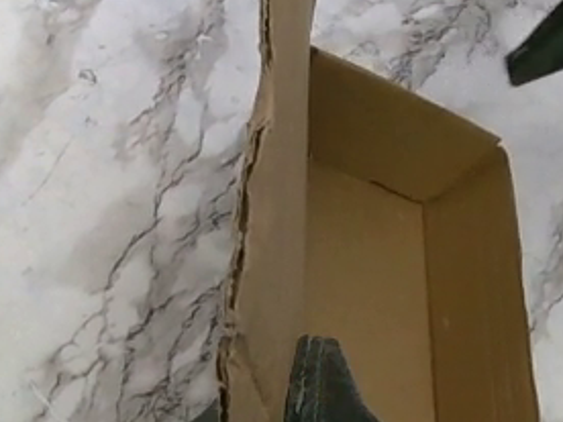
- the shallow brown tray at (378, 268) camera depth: 32.0 centimeters
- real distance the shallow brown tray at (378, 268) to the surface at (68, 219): 12.4 centimeters
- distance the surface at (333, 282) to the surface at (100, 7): 17.3 centimeters
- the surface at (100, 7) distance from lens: 37.9 centimeters
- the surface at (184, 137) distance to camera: 35.0 centimeters
